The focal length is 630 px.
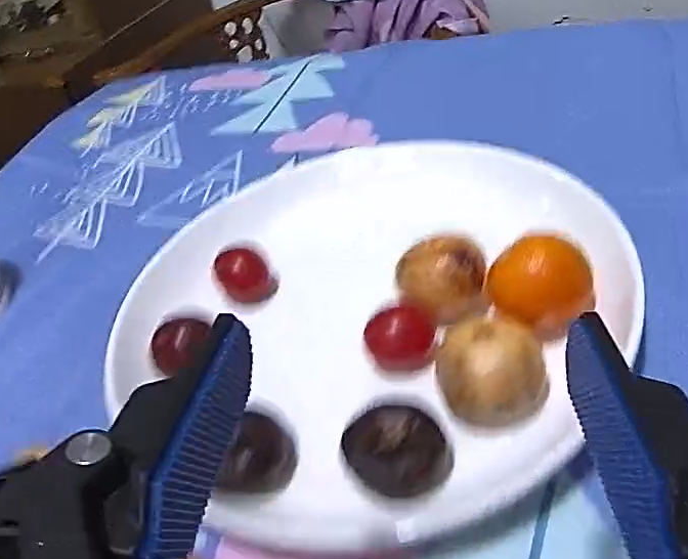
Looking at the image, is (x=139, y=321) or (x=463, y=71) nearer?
(x=139, y=321)

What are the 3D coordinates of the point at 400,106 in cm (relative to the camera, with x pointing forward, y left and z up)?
(47.9, -4.4, 13.4)

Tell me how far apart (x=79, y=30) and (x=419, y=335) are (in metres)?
1.251

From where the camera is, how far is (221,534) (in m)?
0.252

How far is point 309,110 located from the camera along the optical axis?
513 millimetres

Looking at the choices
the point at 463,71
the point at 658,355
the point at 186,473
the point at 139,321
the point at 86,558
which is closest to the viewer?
the point at 86,558

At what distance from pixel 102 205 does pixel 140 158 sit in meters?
0.067

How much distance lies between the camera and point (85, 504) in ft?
0.238

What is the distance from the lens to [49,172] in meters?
0.564

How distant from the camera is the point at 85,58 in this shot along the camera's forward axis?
42.98 inches

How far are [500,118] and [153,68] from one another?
84.0cm

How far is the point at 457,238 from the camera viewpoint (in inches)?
11.38

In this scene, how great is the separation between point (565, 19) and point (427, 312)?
119.4 cm

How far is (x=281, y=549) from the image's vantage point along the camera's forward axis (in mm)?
241

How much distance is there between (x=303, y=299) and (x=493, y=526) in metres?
0.163

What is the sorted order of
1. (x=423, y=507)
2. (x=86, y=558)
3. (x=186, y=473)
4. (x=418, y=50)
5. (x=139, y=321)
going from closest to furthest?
(x=86, y=558), (x=186, y=473), (x=423, y=507), (x=139, y=321), (x=418, y=50)

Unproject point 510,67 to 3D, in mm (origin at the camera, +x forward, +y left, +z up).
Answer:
(485, -136, 173)

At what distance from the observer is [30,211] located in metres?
0.515

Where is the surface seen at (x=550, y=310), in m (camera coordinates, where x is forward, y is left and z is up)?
(0.250, -0.084, -0.014)

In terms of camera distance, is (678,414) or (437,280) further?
(437,280)

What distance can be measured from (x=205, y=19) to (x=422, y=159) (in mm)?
923

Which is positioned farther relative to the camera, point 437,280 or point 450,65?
point 450,65

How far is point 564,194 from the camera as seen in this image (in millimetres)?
312
